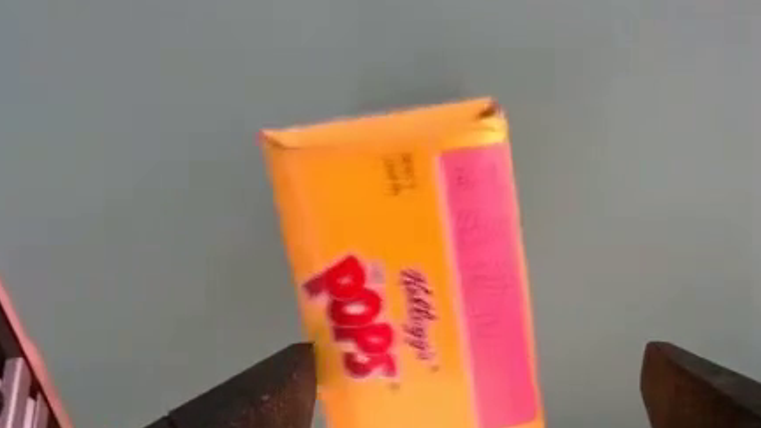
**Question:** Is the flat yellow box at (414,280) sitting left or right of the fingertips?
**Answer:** left

